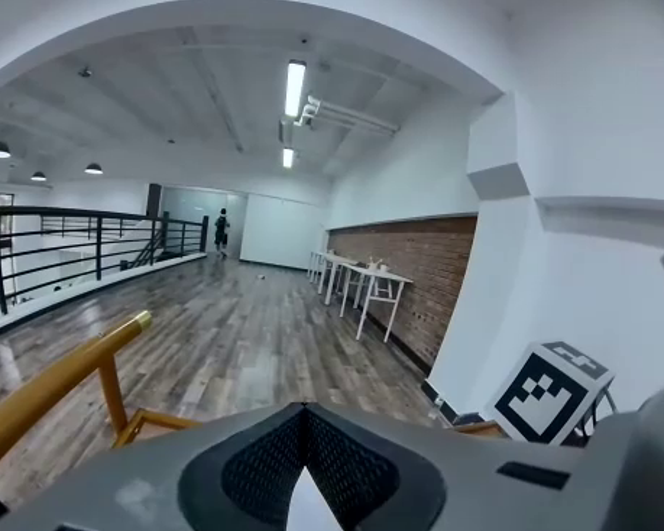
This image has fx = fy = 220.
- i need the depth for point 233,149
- Maybe 508.3 cm.
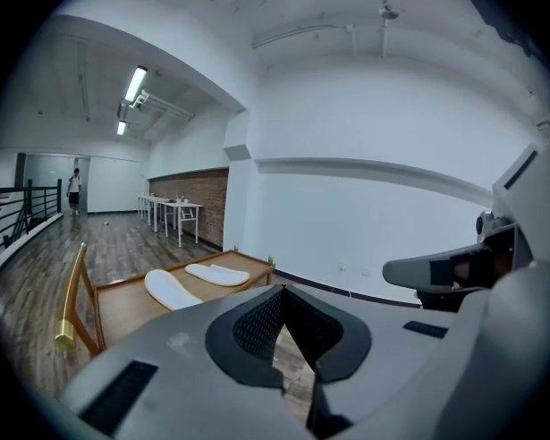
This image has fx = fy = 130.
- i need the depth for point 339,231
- Maybe 136.1 cm.
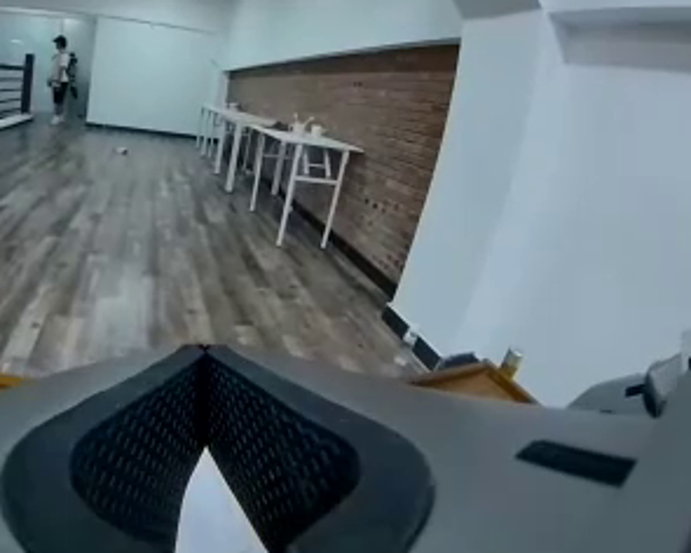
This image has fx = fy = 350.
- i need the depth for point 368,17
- Maybe 200.8 cm.
